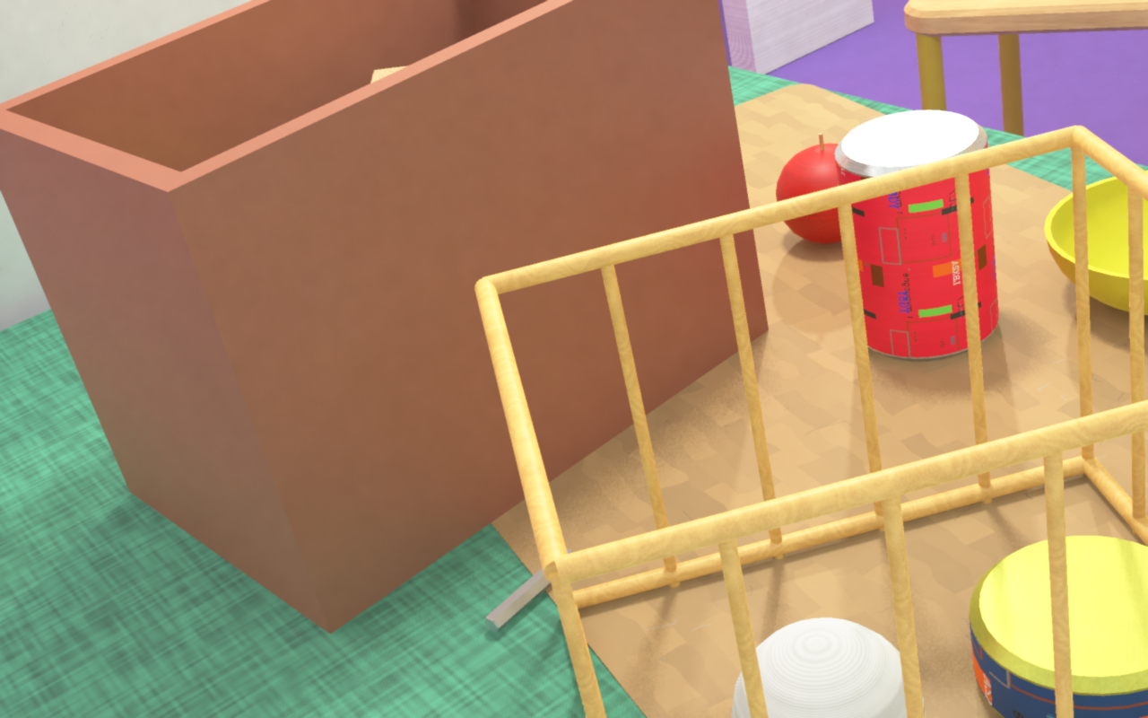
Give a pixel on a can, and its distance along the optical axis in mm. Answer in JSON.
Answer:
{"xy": [918, 236], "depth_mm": 721}

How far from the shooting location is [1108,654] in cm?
51.5

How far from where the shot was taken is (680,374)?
78.0 cm

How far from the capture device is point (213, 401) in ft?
2.082

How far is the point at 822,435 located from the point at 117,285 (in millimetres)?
337

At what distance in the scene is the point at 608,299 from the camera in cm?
57.7

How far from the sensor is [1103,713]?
0.510 meters

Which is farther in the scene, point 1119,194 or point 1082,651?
point 1119,194

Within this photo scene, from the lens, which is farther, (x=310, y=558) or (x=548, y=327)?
(x=548, y=327)

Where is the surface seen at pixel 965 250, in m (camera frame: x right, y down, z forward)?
(0.156, -0.043, 0.592)

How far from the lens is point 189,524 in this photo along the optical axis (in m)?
0.751

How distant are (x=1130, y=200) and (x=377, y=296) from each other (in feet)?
0.997

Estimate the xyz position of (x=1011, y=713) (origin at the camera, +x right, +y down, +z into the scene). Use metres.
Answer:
(0.157, 0.128, 0.535)

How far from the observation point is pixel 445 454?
2.248 ft

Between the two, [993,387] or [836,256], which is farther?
[836,256]

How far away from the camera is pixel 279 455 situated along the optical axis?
2.046 ft

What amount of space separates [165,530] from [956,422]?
1.323 ft

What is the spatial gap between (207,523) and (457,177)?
0.220 meters
